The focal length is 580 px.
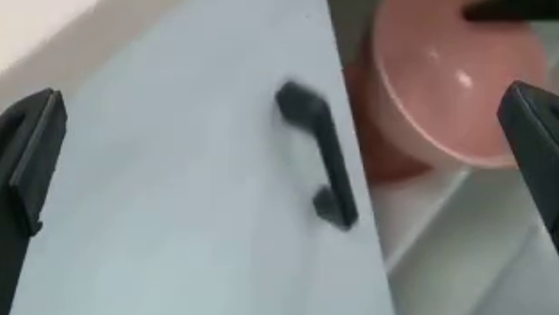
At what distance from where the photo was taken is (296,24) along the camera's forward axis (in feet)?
0.852

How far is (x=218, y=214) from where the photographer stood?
0.275 metres

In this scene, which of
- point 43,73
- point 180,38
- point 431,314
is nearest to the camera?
point 43,73

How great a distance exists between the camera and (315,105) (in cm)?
26.7

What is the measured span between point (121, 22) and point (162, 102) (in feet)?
0.132

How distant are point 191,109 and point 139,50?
1.50 inches

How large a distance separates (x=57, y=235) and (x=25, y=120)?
11.2 centimetres

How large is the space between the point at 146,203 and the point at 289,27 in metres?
0.098

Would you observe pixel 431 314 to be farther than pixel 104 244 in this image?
Yes

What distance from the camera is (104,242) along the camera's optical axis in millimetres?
232

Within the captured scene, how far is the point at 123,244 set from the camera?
24.0 cm

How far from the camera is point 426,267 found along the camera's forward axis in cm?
81.4

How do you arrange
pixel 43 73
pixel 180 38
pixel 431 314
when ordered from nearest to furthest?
pixel 43 73
pixel 180 38
pixel 431 314

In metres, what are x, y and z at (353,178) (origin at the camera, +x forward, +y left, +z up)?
(0.348, -0.043, -0.013)

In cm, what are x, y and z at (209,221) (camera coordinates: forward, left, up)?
(27.3, 3.3, -3.0)

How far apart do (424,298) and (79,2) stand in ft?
2.289

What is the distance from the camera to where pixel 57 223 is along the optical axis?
21.2 cm

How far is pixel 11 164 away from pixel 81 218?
12.3cm

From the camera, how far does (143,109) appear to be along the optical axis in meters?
0.219

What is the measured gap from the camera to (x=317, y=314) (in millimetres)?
389

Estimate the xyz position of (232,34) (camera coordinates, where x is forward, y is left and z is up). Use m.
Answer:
(0.236, 0.019, 0.050)

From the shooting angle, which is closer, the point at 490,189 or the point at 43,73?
the point at 43,73
